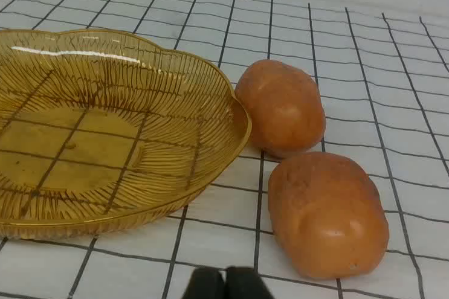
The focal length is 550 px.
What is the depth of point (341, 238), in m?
0.294
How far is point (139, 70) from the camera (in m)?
0.476
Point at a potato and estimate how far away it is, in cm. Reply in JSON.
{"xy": [328, 218], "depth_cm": 29.5}
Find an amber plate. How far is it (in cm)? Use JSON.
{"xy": [54, 134], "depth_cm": 41.4}
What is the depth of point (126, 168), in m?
0.389
